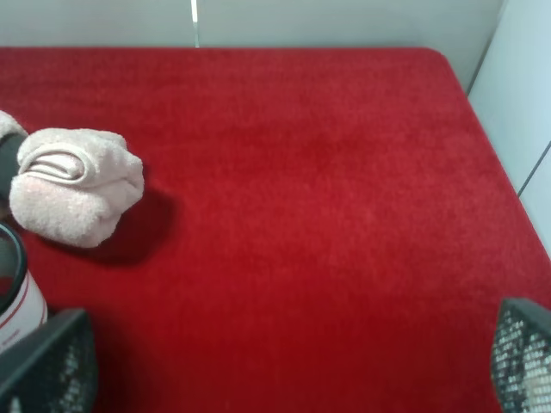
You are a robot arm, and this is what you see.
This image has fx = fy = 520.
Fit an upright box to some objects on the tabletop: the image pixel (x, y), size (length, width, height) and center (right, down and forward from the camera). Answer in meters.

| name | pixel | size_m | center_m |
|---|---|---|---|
| rolled white towel | [71, 188] | [0.109, 0.079, 0.087] | [-0.157, -0.022, 0.433] |

